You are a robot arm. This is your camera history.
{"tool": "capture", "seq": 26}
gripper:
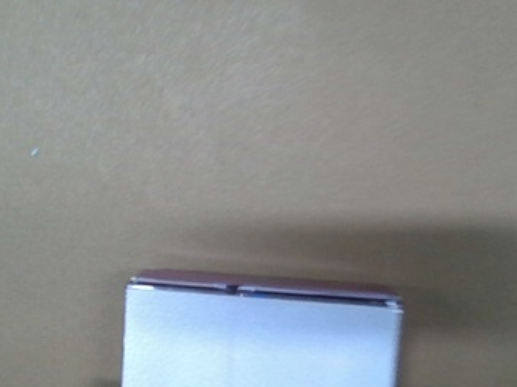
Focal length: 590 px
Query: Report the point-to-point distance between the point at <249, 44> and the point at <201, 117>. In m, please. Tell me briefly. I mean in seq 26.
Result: Close to 0.024 m.
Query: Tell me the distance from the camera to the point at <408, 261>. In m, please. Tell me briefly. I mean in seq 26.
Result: Around 0.166 m.
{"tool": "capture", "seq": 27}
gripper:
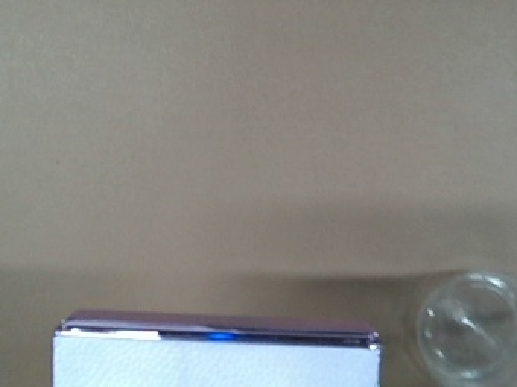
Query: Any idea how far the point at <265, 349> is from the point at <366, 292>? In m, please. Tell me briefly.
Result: About 0.179 m.
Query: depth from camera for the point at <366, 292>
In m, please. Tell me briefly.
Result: Maybe 0.299 m.
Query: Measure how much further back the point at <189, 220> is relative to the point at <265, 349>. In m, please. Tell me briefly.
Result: Roughly 0.161 m farther from the camera.
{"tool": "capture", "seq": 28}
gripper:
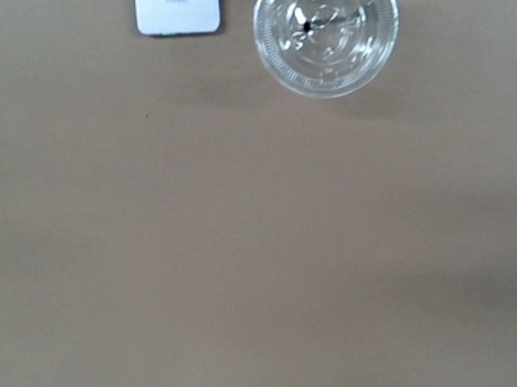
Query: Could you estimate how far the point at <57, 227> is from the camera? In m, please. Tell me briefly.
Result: Approximately 0.607 m.
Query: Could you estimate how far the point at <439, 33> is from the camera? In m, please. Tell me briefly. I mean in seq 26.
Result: The camera is 0.162 m from the point at <439, 33>.
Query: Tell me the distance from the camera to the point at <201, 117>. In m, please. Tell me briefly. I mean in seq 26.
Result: Depth: 0.170 m.
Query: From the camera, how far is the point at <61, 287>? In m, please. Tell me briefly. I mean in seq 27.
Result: Close to 0.290 m.
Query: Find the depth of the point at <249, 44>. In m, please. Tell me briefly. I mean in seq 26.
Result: I'd estimate 0.167 m.
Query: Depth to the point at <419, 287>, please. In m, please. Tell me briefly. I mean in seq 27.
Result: Depth: 0.300 m.
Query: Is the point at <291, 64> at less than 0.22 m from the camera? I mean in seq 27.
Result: No
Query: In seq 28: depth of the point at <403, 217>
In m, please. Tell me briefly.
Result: 0.591 m from the camera.
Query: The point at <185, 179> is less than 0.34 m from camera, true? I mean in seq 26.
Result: Yes
